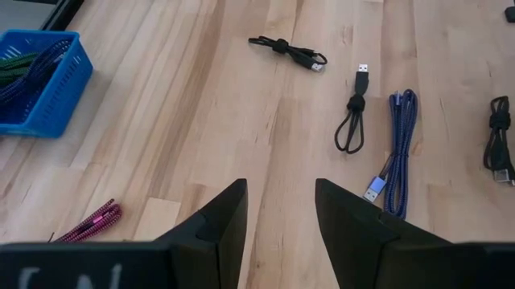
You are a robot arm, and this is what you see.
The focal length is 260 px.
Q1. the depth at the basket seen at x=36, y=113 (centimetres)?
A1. roughly 30.8 cm

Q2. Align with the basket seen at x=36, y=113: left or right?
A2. left

